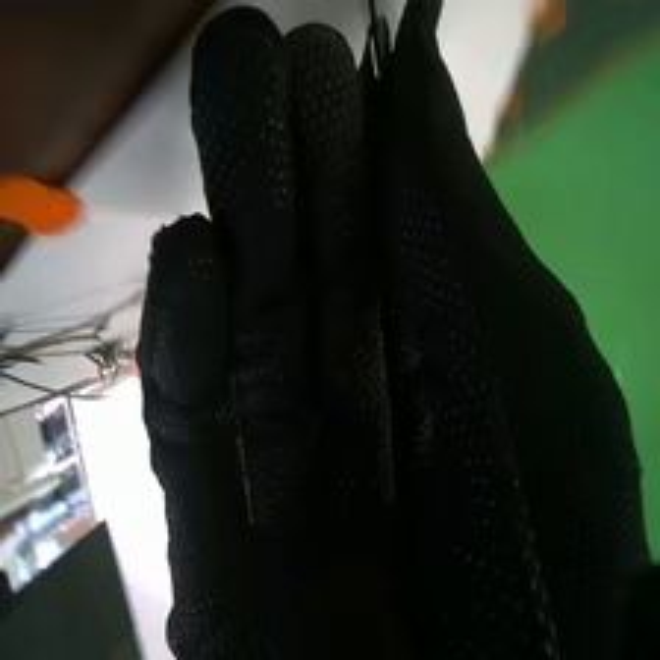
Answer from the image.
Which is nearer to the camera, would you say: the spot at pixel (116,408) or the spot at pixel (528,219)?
the spot at pixel (528,219)
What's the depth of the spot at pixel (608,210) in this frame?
about 45.3 cm
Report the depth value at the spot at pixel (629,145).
about 44.1 cm
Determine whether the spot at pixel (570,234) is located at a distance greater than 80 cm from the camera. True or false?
false
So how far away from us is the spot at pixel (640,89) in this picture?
about 43.1 cm
